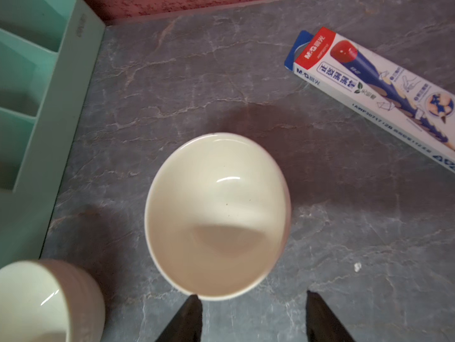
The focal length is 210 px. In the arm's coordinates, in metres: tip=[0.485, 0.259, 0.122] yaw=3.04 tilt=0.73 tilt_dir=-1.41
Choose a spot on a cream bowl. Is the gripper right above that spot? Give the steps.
Cream bowl: pixel (219, 209)
Going straight down, the gripper lands at: (277, 273)
Offset right in the picture ≈ -0.056 m
Offset up in the picture ≈ 0.056 m
Picture right, in the arm's axes = (cos(yaw), sin(yaw)) = (cos(3.04), sin(3.04)) = (-0.995, 0.101)
Picture up, in the arm's axes = (-sin(yaw), cos(yaw)) = (-0.101, -0.995)
Move = offset right × picture right + offset up × picture up = -0.056 × (-0.995, 0.101) + 0.056 × (-0.101, -0.995) = (0.050, -0.061) m
Goal = tip + move = (0.485, 0.259) + (0.050, -0.061) = (0.535, 0.198) m
Length of the move = √(0.050² + (-0.061)²) = 0.079 m
Lined up (within 0.02 m)? 0.079 ≥ 0.02, so no
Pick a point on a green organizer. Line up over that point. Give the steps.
Green organizer: pixel (25, 45)
Going straight down, the gripper lands at: (277, 273)
Offset right in the picture ≈ -0.280 m
Offset up in the picture ≈ 0.231 m
Picture right, in the arm's axes = (cos(yaw), sin(yaw)) = (cos(3.04), sin(3.04)) = (-0.995, 0.101)
Picture up, in the arm's axes = (-sin(yaw), cos(yaw)) = (-0.101, -0.995)
Move = offset right × picture right + offset up × picture up = -0.280 × (-0.995, 0.101) + 0.231 × (-0.101, -0.995) = (0.255, -0.258) m
Goal = tip + move = (0.485, 0.259) + (0.255, -0.258) = (0.740, 0.001) m
Length of the move = √(0.255² + (-0.258)²) = 0.363 m
Lined up to begin with (within 0.02 m)? 0.363 ≥ 0.02, so no
